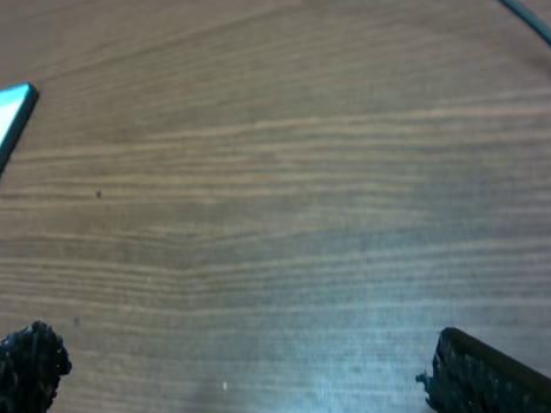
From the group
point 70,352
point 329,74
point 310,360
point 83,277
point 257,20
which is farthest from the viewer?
point 257,20

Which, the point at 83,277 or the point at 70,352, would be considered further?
the point at 83,277

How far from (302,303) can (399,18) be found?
192 millimetres

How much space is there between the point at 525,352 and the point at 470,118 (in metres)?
0.108

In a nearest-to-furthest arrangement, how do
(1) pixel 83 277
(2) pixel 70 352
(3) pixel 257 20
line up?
(2) pixel 70 352
(1) pixel 83 277
(3) pixel 257 20

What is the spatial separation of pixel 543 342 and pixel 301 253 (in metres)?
0.091

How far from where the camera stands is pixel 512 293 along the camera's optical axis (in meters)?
0.144

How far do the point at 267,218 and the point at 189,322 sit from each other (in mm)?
60

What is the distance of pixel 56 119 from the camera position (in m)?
0.279

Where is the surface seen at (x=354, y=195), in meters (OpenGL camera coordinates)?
(0.037, 0.005, -0.182)

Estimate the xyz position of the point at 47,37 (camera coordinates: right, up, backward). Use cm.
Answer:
(-22.6, 16.8, -36.3)

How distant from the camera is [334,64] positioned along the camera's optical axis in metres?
0.236

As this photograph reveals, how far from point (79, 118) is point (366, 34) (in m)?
0.207

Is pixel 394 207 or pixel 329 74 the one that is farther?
pixel 329 74

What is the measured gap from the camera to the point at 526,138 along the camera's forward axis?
0.177 m

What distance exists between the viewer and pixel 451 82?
0.676 feet

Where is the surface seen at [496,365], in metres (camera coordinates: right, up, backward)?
(0.042, -0.030, -0.076)

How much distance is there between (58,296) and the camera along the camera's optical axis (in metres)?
0.190

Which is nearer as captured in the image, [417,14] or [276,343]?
[276,343]

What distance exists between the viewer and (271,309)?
0.161m

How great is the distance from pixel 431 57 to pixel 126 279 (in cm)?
20.4

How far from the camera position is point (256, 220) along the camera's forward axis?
18.7 centimetres

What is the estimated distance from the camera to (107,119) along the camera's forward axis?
261 mm
